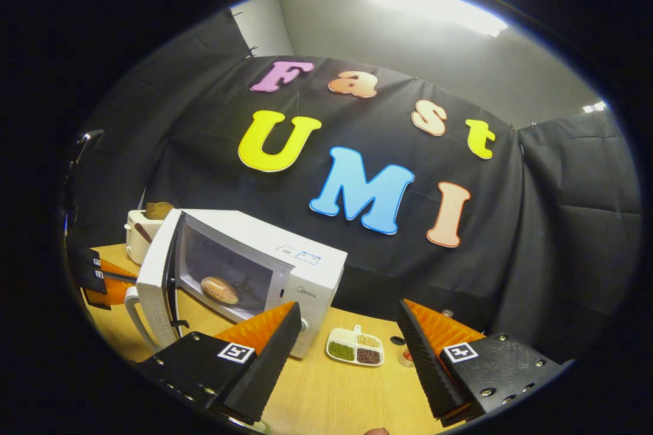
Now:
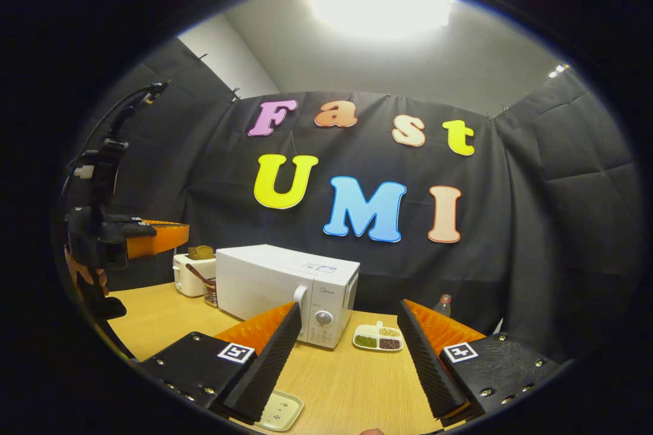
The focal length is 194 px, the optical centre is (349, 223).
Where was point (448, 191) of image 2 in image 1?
[458, 191]
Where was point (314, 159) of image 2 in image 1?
[317, 123]
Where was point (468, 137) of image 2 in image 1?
[488, 141]
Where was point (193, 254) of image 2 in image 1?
[150, 212]
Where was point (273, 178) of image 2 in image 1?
[264, 136]
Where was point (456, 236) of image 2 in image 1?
[455, 241]
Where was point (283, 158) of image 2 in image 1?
[281, 116]
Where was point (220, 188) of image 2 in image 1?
[203, 142]
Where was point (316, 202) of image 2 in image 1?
[308, 172]
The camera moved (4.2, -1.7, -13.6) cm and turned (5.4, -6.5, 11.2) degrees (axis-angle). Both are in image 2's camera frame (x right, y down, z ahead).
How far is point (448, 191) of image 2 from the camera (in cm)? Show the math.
Same point in image 1: (458, 191)
Lens distortion: too large to triangulate
Depth by eye ≈ 81.4 cm
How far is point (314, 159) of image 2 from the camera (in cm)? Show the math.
Same point in image 1: (317, 123)
Lens distortion: too large to triangulate
Depth by eye ≈ 89.2 cm
